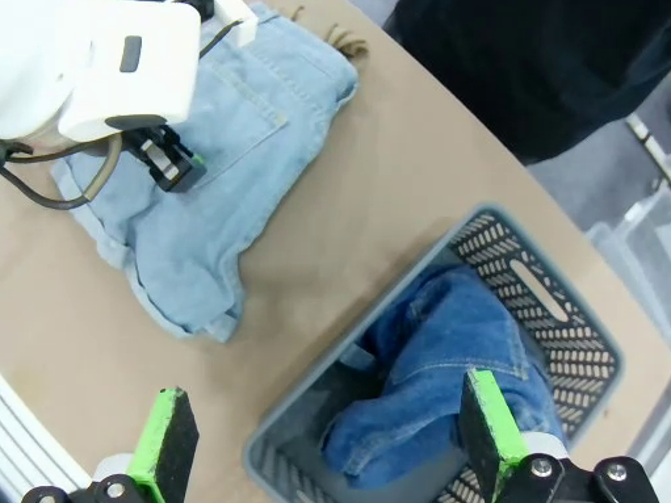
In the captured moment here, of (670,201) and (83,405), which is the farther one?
(670,201)

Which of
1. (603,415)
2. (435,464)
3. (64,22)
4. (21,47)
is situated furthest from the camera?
(603,415)

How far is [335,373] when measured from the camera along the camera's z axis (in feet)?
1.541

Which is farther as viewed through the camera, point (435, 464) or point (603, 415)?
point (603, 415)

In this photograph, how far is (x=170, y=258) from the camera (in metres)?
0.410

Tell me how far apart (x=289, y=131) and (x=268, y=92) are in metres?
0.049

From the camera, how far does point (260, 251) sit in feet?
1.581

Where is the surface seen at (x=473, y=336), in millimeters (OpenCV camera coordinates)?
(109, 67, 363)

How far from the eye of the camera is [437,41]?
1.970 ft

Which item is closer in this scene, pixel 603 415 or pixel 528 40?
pixel 528 40

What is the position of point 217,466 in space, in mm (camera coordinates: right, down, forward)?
(-122, 218, 442)

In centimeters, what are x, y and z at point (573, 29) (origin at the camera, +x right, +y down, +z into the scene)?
(24.4, -23.3, 41.5)

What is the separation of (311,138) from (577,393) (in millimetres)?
359

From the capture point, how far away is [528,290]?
1.468 ft

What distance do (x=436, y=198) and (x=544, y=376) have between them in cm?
23.0

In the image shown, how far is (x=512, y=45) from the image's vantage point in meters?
0.497

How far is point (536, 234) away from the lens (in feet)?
1.754

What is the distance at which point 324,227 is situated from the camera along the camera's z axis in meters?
0.495

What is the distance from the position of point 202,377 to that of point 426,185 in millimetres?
313

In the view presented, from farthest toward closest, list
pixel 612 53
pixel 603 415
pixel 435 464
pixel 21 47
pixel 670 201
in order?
pixel 670 201, pixel 603 415, pixel 435 464, pixel 612 53, pixel 21 47

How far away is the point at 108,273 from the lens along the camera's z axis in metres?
0.454

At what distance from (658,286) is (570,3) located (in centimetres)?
159.2

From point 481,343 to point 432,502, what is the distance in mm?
226
